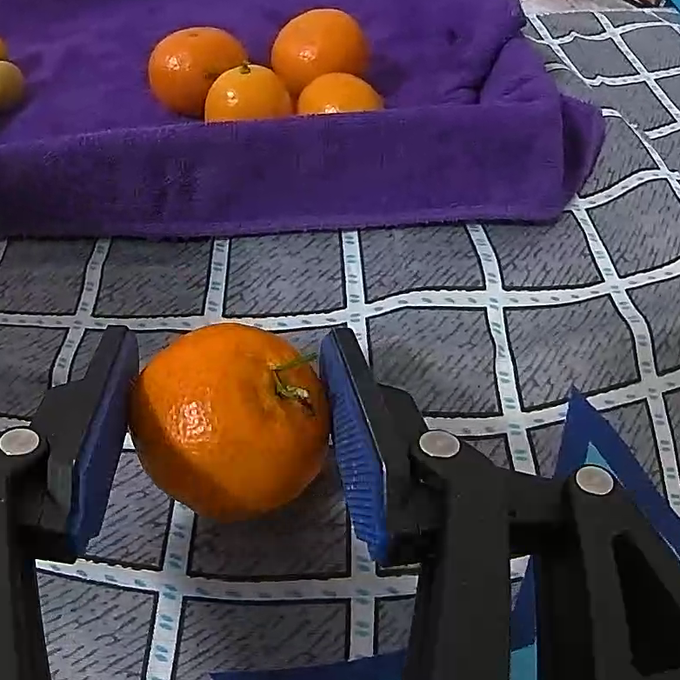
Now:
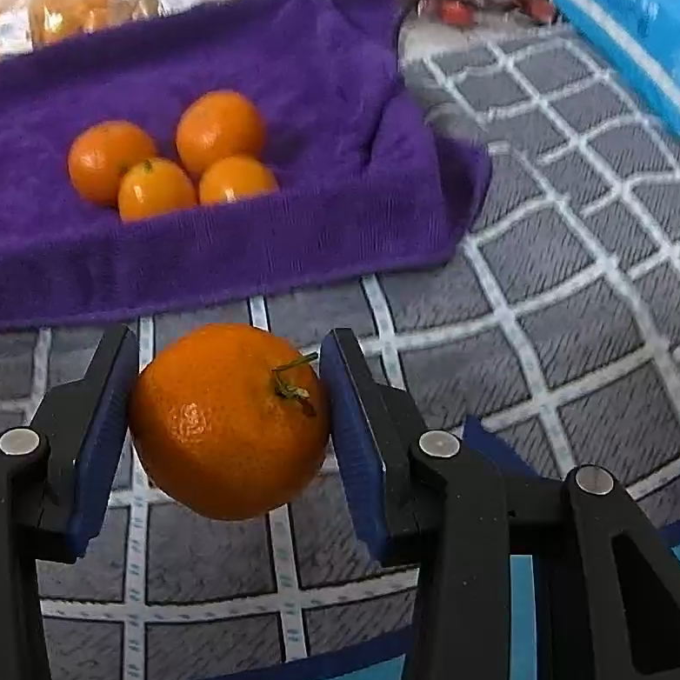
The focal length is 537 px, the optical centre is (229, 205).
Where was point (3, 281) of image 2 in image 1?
[62, 178]
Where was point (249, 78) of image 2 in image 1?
[349, 6]
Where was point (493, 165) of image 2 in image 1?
[606, 129]
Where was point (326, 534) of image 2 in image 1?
hidden
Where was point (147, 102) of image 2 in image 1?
[236, 18]
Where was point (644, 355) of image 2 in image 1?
out of view
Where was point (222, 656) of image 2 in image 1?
[273, 647]
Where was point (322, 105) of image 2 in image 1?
[426, 43]
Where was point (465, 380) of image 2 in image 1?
[574, 351]
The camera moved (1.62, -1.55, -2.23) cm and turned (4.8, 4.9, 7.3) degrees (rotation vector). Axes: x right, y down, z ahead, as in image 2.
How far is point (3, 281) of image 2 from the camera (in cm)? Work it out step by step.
Same point in image 1: (62, 178)
Lens distortion: too large to triangulate
Depth by eye: about 19.0 cm
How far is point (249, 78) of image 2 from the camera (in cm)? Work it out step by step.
Same point in image 1: (349, 6)
Lens distortion: too large to triangulate
Depth by eye: about 31.0 cm
